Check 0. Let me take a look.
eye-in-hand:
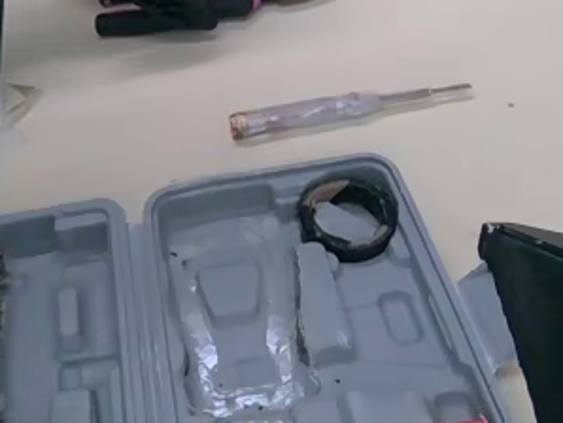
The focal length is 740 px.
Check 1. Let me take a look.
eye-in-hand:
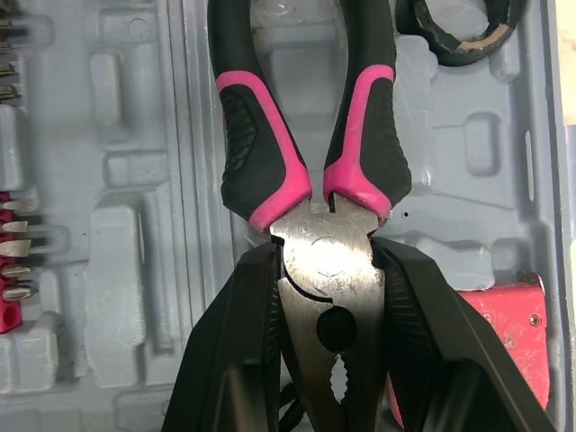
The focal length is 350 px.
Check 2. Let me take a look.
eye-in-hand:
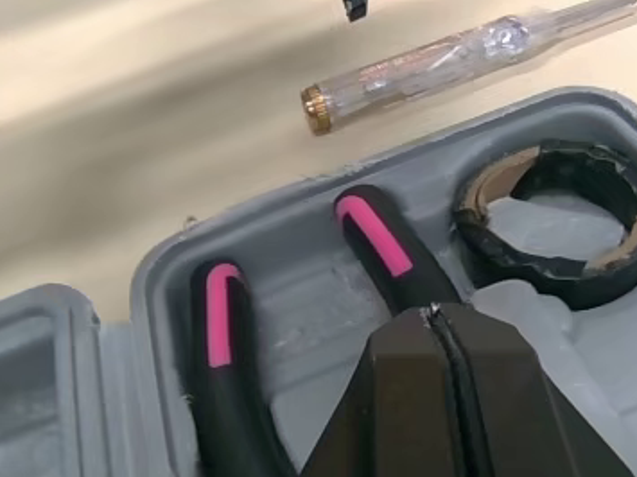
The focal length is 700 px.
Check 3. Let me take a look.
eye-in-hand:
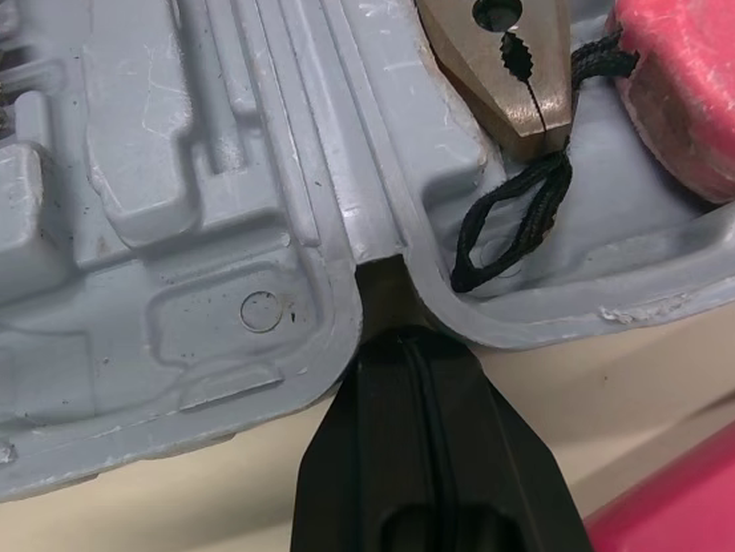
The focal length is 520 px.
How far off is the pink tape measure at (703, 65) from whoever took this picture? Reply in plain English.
Roughly 8.9 cm from the viewpoint.
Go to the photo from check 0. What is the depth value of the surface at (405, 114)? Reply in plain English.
Around 41.8 cm.
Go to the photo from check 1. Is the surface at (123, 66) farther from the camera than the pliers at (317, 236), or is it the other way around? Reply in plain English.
The farther one is the surface at (123, 66).
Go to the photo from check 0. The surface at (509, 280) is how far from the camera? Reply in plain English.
It's 10.2 cm away.
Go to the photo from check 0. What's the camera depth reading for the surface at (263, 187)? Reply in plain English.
Its depth is about 35.5 cm.
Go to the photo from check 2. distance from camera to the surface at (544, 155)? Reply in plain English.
Depth: 16.2 cm.
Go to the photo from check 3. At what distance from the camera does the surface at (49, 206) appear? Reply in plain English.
Estimated at 9.7 cm.
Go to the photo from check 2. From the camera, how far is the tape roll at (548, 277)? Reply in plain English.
13.7 cm or so.
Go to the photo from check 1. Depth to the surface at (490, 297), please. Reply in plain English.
Depth: 12.2 cm.
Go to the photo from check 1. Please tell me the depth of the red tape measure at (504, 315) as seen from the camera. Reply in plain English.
It's about 12.2 cm away.
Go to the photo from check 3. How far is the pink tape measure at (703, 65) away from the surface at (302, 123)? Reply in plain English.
I'd say 6.9 cm.
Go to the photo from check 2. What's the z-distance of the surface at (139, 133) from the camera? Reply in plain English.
Maybe 24.4 cm.
